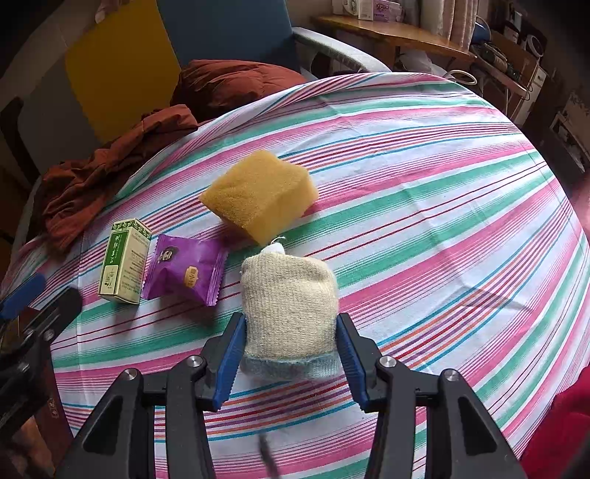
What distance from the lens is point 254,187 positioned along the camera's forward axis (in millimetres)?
164

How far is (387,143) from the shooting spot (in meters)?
0.216

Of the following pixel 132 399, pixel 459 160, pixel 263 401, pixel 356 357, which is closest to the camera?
pixel 132 399

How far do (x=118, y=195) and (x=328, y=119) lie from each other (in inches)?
10.86

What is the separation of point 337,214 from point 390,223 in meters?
0.046

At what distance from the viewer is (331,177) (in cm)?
20.3

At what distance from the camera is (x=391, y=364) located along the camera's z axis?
0.073 m

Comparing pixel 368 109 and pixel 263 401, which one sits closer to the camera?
pixel 263 401

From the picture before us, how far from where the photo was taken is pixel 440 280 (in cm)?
15.6

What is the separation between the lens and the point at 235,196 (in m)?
0.163

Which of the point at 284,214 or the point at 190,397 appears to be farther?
the point at 284,214

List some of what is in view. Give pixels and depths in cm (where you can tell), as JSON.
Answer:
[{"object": "sponge", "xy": [258, 195], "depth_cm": 16.0}, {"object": "red cloth", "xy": [561, 427]}, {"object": "knitted pouch", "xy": [290, 306], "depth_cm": 11.2}, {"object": "packet", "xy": [184, 269], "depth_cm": 14.6}]

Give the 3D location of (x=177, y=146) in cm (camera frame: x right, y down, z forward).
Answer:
(-13.9, -13.5, 23.0)

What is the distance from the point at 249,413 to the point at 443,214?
235mm

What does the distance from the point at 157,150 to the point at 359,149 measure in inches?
9.25

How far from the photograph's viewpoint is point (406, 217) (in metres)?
0.181

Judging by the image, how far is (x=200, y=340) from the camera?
15.5 cm

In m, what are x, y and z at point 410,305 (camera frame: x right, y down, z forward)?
(0.089, 0.036, 0.152)
